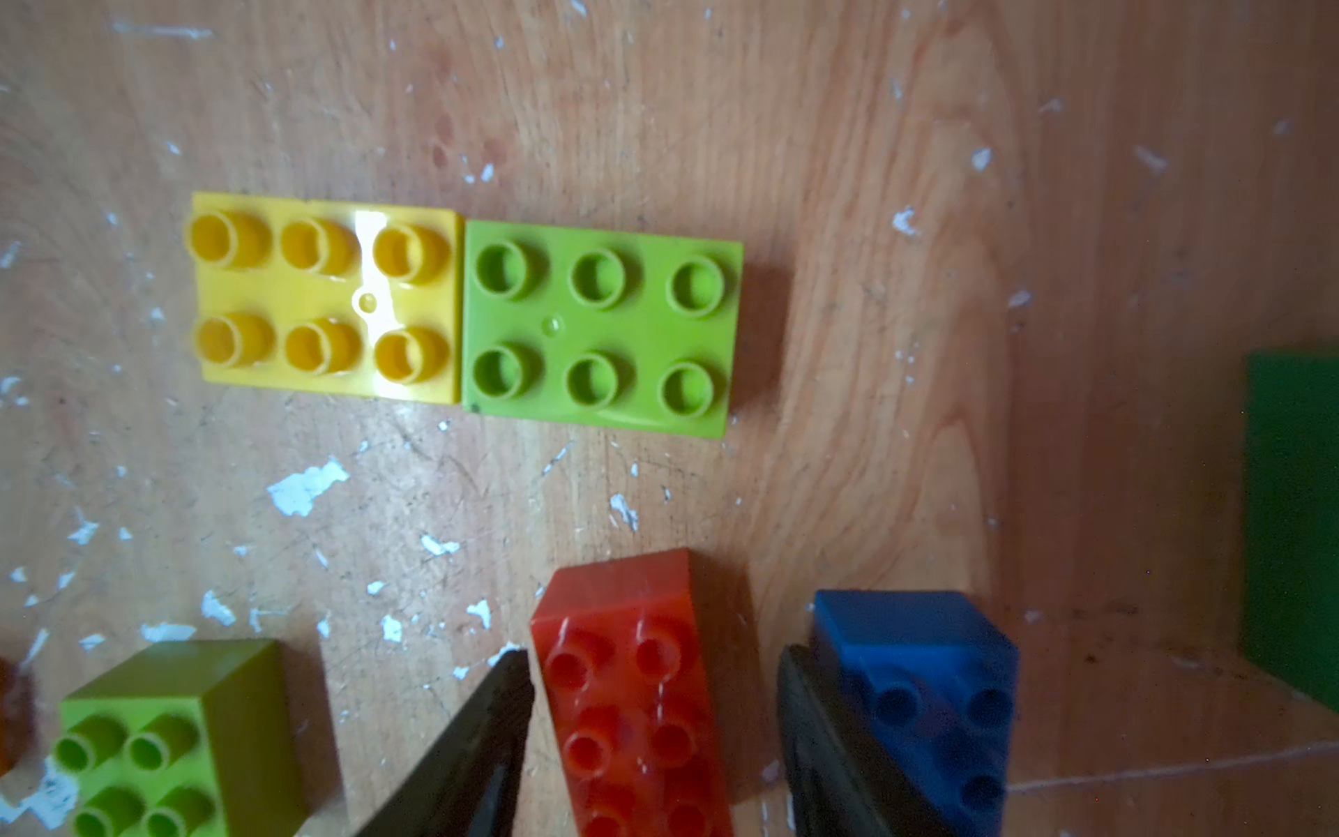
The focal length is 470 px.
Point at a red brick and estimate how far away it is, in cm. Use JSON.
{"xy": [629, 696], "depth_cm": 9.0}
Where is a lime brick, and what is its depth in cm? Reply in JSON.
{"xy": [602, 326], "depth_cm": 8.3}
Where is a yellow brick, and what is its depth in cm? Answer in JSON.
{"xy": [325, 297], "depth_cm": 8.4}
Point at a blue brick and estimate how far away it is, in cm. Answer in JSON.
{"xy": [919, 651], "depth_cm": 8.7}
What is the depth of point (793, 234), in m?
0.096
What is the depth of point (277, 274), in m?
0.083
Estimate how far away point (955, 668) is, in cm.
8.7
